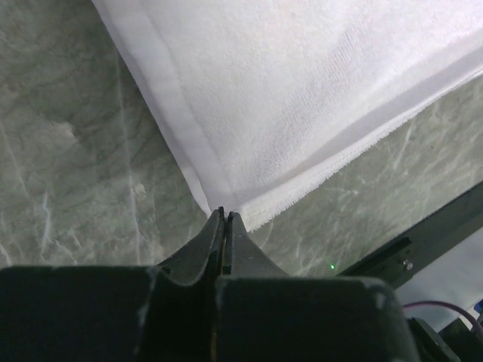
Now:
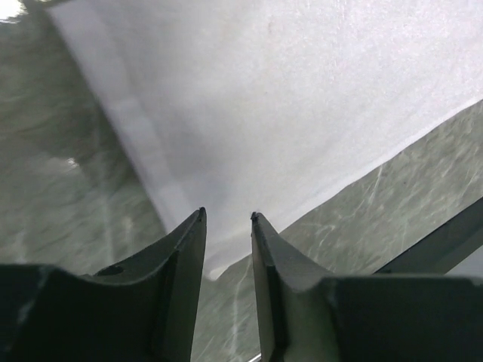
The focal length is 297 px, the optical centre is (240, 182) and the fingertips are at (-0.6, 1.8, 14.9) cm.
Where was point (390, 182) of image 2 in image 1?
[417, 147]
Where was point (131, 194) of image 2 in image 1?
[156, 154]
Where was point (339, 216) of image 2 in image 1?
[362, 181]
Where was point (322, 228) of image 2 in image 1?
[345, 193]
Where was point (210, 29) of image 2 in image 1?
out of view
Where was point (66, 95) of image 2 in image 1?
[85, 45]
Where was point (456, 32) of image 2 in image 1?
out of view
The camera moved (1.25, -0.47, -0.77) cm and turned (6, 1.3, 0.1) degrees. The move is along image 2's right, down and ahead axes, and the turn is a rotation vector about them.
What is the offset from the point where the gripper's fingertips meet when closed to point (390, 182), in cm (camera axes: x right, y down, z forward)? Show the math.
Same point in image 1: (417, 147)
Lens distortion: small
Corrected for the turn = (417, 147) rotated by (-6, -1.3, -0.1) degrees = (407, 178)
Disparity in x = 407 − 390 = 17 px
Pixels from centre = 407 − 240 = 167 px
Depth = (focal length × move right − pixels from centre × move ahead) / disparity = (297 × 1.25 − 167 × (-0.77)) / 17 = (371.25 − (-128.59)) / 17 = 499.84 / 17 = 29.4 cm
Right of the camera ≈ 15.0 cm
Down from the camera ≈ 0.0 cm
Offset = (right, down, depth) − fingertips = (15.0, 0.0, 29.4) − (-0.6, 1.8, 14.9) = (15.6, -1.8, 14.5) cm
Would the fingertips close on that exact spot? no
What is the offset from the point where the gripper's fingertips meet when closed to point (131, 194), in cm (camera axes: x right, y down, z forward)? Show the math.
Same point in image 1: (156, 154)
Lens distortion: small
Corrected for the turn = (156, 154) rotated by (-6, -1.3, -0.1) degrees = (149, 185)
Disparity in x = 149 − 131 = 18 px
Pixels from centre = 149 − 240 = -91 px
Depth = (focal length × move right − pixels from centre × move ahead) / disparity = (297 × 1.25 − (-91) × (-0.77)) / 18 = (371.25 − 70.07) / 18 = 301.18 / 18 = 16.7 cm
Right of the camera = (x − centre x) × depth / focal length = (131 − 240) × 16.7 / 297 = -6.1 cm
Down from the camera = (y − centre y) × depth / focal length = (194 − 182) × 16.7 / 297 = 0.7 cm
Offset = (right, down, depth) − fingertips = (-6.1, 0.7, 16.7) − (-0.6, 1.8, 14.9) = (-5.5, -1.1, 1.8) cm
Would the fingertips close on that exact spot? no
